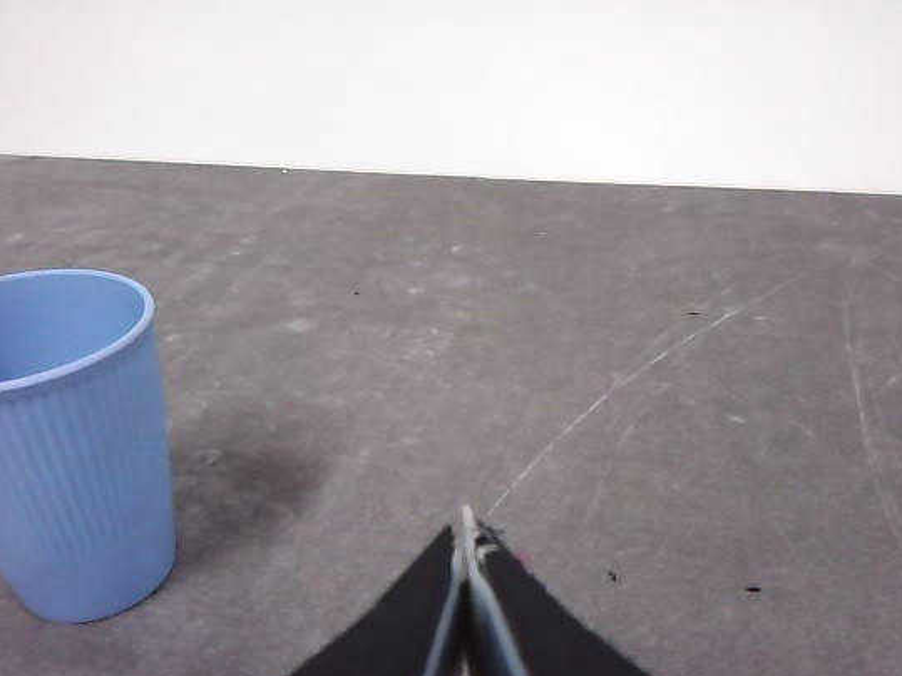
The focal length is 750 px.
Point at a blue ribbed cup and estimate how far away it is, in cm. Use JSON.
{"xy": [72, 517], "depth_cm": 24.4}
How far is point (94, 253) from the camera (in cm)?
56.0
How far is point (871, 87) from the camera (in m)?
0.648
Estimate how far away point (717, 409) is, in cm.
39.2
